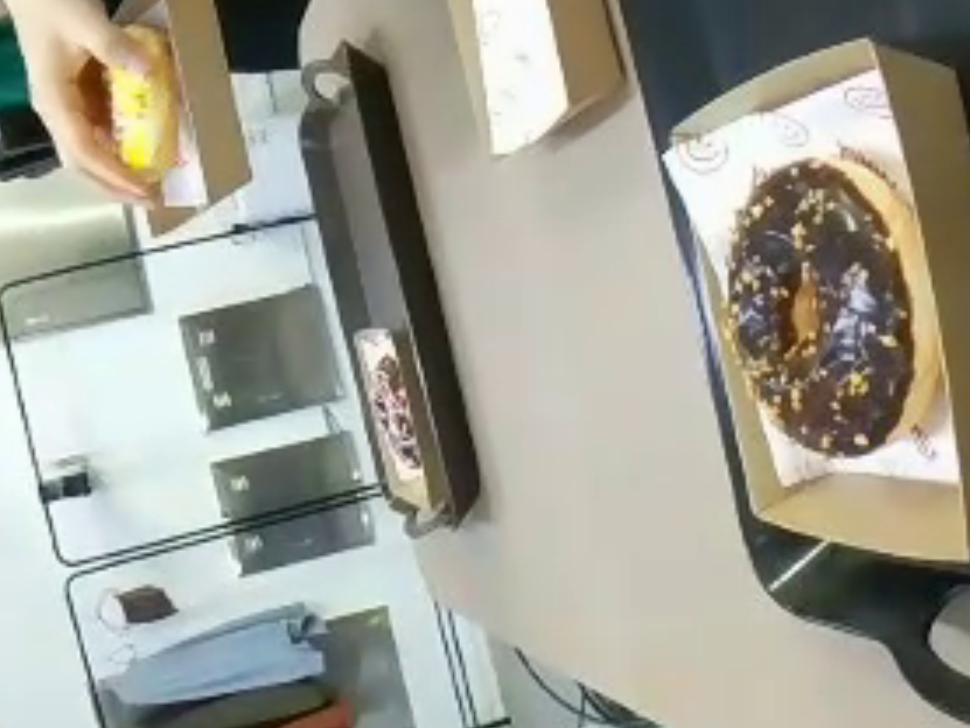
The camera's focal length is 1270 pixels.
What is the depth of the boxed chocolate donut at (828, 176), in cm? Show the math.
Physical span ≈ 14.7 cm
Opposite edges: (795, 60), (918, 556)
Span in the image = √((918 − 795)² + (556 − 60)²) = 511 px
Depth = focal length × physical span / span in the image = 1270 × 14.7 / 511 = 36.5 cm
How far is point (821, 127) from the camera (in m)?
0.35
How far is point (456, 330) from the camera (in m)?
0.91
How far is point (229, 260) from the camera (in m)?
4.45
